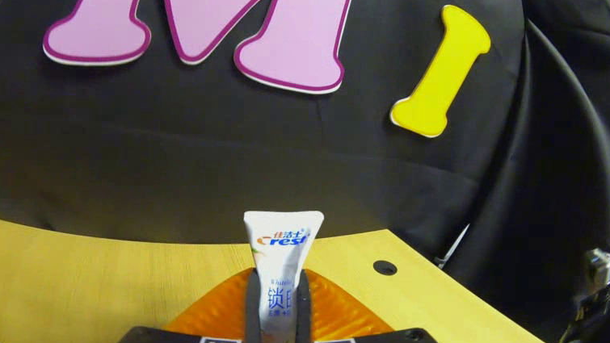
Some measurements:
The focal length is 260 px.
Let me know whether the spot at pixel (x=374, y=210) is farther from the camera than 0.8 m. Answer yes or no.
no

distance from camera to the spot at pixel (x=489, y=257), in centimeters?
66.7 cm

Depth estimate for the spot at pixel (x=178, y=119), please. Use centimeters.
25.7 cm

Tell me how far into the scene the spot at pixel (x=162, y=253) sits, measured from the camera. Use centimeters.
37.3 cm

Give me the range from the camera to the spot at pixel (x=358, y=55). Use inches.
12.6 in

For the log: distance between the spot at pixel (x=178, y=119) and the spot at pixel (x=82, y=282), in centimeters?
31.2 cm

